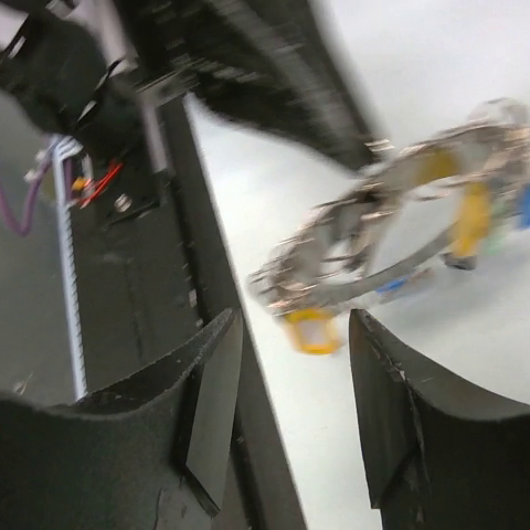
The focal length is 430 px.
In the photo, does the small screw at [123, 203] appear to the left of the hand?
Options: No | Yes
Yes
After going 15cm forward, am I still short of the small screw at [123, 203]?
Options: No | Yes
Yes
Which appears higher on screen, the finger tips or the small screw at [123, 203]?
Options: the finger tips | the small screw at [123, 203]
the small screw at [123, 203]
